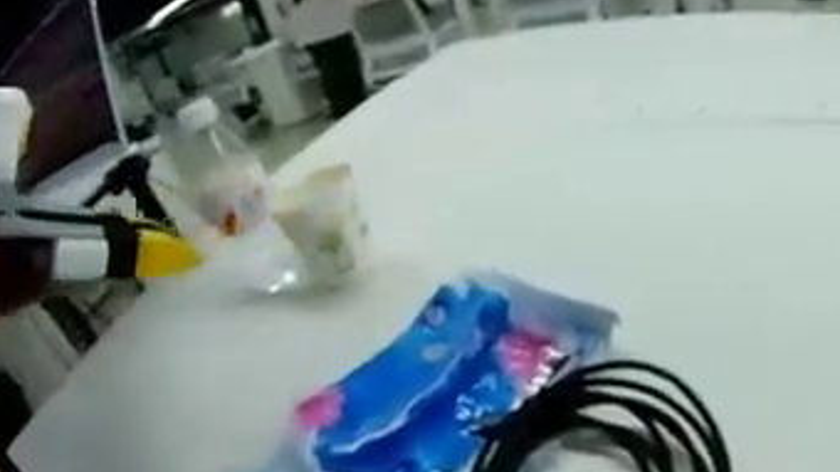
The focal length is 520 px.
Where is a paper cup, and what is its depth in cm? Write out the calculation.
Pixel: (317, 213)
Edge pixels: (293, 243), (359, 210)
Apparent span = sqrt((359 - 293)**2 + (243 - 210)**2) = 74 px
Actual span ~ 5.6 cm
Distance = focal length * actual span / apparent span = 520 * 5.6 / 74 = 39.4 cm
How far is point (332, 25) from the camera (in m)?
2.817
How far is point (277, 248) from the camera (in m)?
0.439
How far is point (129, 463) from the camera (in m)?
0.328
